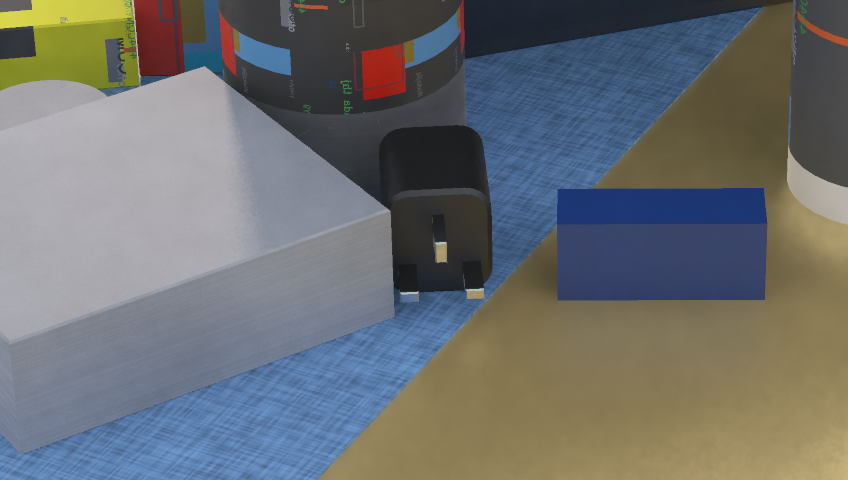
the camera and the box near x=170, y=254 more than 200 centimetres apart? Write 1 for yes and 0 for no. 0
Can you measure the charger near x=437, y=210 to the block near x=661, y=244? 7.6 centimetres
How much distance lies between the box near x=170, y=254 and the spot at x=345, y=36, point to point? Around 11.6 centimetres, point to point.
How far into the scene is the charger near x=437, y=210, counting from the camera? The camera is 108.5 centimetres from the charger near x=437, y=210.
Where along the depth axis is the block near x=661, y=244, counting from the camera? Roughly 108.6 centimetres.
please estimate depth for the spot at x=242, y=104 Around 113.2 centimetres.
